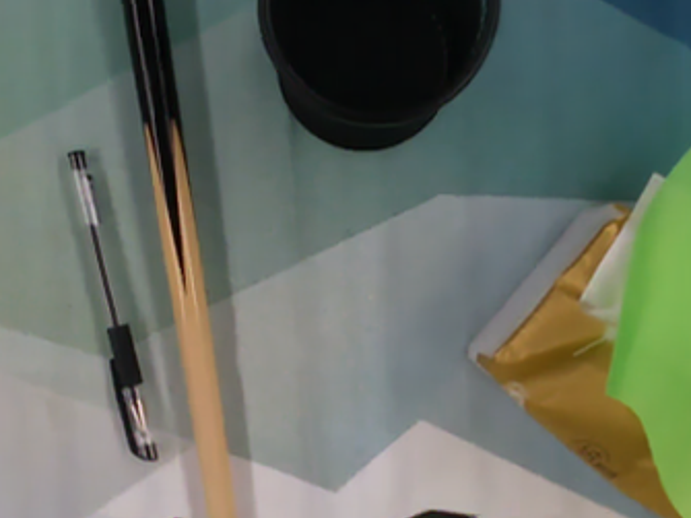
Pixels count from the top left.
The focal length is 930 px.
- the worktop @ <347, 318> depth value (cm): 44.6
- the stick @ <178, 215> depth value (cm): 43.0
- camera range to pixel <570, 339> (cm): 39.3
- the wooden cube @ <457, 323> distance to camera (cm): Not in this picture.
- pixel <494, 355> z-depth (cm): 40.7
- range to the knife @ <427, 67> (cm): Not in frame.
- distance camera to the pen holder @ <380, 19> (cm): 44.5
